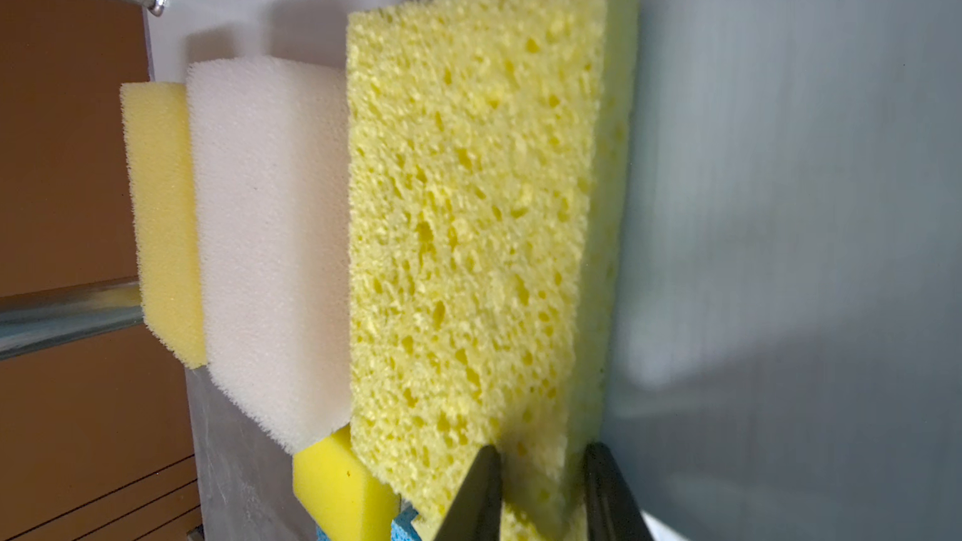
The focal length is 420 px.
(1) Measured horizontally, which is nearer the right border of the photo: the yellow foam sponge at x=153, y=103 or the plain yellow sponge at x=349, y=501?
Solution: The plain yellow sponge.
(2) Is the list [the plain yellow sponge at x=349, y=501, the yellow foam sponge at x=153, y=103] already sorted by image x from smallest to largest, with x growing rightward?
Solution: No.
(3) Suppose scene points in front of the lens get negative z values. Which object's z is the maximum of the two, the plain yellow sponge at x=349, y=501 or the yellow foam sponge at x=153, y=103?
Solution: The yellow foam sponge.
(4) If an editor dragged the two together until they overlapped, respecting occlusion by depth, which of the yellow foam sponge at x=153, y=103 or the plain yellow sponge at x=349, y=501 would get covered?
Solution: The plain yellow sponge.
